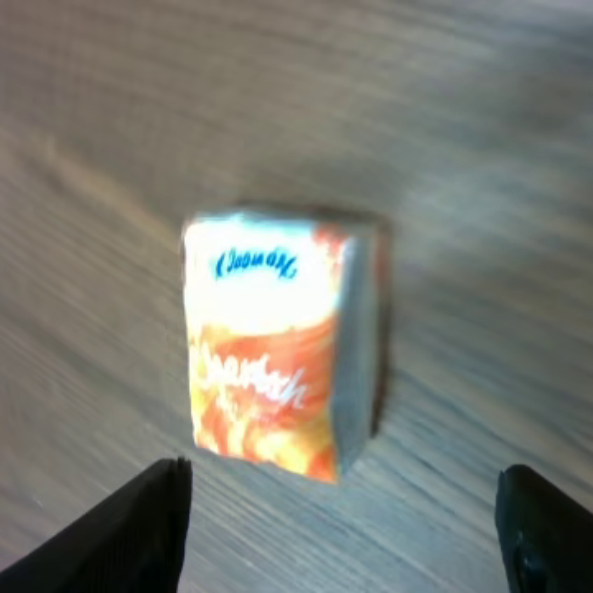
**How much should the end effector move right or left, up or down, and forward or back to get to the packet at x=280, y=272, in inches? Round it. Digits only. Positive means right and up and forward.**
-1, 1, 2

